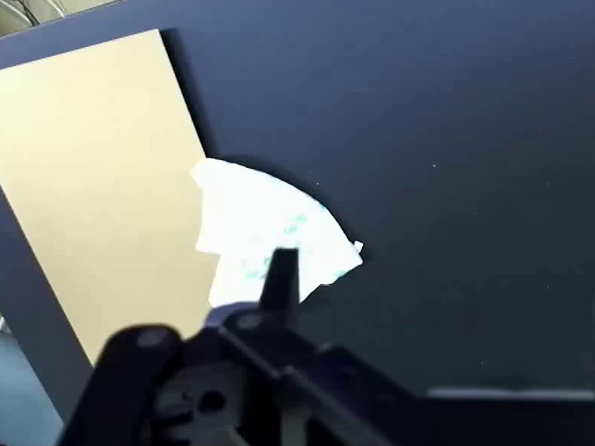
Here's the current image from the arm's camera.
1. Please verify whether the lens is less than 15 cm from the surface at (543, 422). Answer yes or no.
Yes
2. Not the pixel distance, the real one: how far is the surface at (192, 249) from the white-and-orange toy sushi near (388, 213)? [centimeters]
I can't find the white-and-orange toy sushi in this picture.
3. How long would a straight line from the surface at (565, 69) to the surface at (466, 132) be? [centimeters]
Approx. 9.5 cm
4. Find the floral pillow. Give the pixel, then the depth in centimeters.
I can't see the floral pillow here.
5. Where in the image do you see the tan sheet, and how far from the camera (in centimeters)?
(80, 161), 66.5 cm
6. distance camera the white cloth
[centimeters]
Approx. 58.6 cm
